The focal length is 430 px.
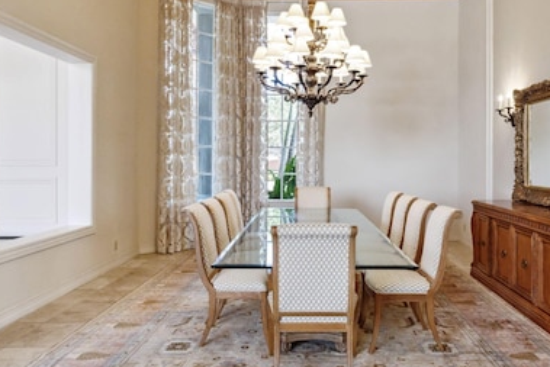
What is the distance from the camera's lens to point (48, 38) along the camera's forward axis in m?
3.53

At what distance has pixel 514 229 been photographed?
11.2 feet

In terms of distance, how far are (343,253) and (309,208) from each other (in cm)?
240

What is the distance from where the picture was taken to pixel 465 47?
18.5 feet

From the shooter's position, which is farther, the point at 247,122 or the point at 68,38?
the point at 247,122

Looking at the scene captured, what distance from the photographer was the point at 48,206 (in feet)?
14.9

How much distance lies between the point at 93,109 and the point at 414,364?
365cm

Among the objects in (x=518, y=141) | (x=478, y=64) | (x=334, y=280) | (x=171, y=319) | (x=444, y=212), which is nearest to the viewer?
(x=334, y=280)

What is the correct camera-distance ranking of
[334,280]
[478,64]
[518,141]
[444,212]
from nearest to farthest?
1. [334,280]
2. [444,212]
3. [518,141]
4. [478,64]

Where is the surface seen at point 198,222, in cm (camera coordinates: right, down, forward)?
(-47, 24, 275)

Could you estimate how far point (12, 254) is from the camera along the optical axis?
330cm

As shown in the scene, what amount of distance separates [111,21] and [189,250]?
9.25ft

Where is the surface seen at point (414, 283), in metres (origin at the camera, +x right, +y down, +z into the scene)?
(0.89, 0.63, 2.71)

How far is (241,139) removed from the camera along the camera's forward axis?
19.6ft

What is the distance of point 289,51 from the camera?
3129mm

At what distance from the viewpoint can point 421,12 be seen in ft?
19.4

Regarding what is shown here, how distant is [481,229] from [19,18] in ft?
14.2

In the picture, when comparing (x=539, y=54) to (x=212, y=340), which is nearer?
(x=212, y=340)

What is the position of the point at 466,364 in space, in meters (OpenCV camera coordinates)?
(1.12, 1.05, 2.48)

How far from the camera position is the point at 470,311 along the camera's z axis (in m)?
3.35

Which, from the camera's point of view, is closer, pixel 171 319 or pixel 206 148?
pixel 171 319

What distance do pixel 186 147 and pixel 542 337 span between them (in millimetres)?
4235

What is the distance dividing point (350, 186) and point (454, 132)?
168 centimetres
